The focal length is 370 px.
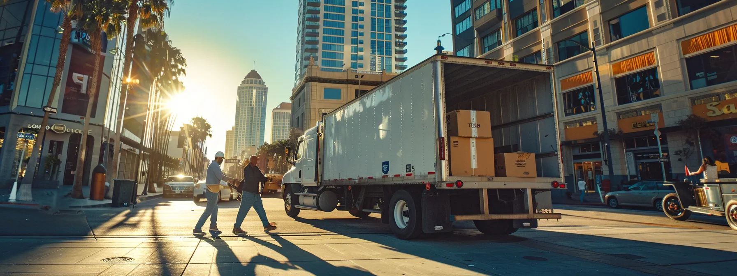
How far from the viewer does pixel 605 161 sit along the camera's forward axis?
86.6 feet

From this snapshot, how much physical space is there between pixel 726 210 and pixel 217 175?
12207 mm

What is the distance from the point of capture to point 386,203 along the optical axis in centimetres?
845

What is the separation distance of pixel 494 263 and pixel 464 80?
14.8 feet

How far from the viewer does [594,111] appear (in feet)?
95.6

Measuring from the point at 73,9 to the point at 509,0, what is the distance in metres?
35.8

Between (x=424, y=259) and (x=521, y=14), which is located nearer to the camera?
(x=424, y=259)

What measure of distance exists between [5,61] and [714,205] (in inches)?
1590

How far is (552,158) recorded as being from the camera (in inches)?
309

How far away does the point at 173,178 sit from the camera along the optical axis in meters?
25.3

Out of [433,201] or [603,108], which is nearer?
[433,201]

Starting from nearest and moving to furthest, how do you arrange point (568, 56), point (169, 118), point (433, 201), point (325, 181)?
point (433, 201) < point (325, 181) < point (568, 56) < point (169, 118)

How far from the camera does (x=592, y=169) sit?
1171 inches

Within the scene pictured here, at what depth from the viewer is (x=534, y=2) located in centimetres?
3497

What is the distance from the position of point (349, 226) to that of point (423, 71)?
5055mm

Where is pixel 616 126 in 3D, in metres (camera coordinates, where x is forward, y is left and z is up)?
(27.47, -18.20, 0.83)

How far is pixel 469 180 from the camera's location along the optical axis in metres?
6.79

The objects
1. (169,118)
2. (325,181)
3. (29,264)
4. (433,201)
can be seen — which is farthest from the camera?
(169,118)

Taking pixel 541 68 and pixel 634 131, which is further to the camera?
pixel 634 131

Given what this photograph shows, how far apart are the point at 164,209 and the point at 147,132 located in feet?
153

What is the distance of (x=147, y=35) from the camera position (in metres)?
29.3

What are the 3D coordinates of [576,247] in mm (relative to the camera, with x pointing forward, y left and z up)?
(6750, -3753, -1975)

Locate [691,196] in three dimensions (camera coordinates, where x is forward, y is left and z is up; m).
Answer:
(10.88, -9.36, -1.70)
